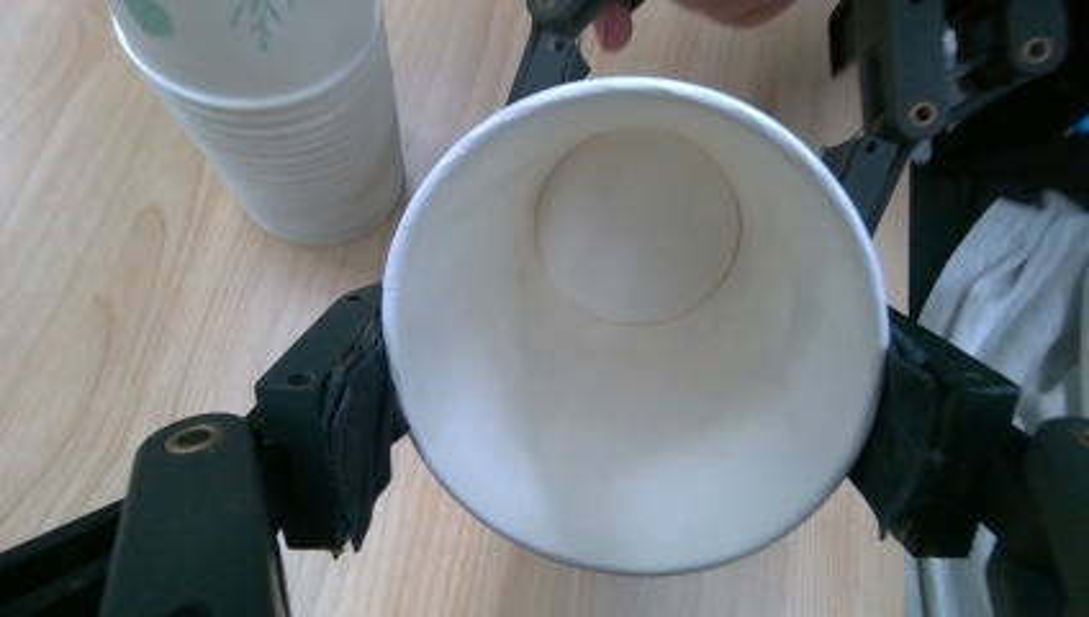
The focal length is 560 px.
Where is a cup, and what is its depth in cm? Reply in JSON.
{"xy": [633, 302], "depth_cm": 14.4}
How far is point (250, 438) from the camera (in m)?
0.07
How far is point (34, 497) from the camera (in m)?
0.20
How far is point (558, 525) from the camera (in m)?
0.09
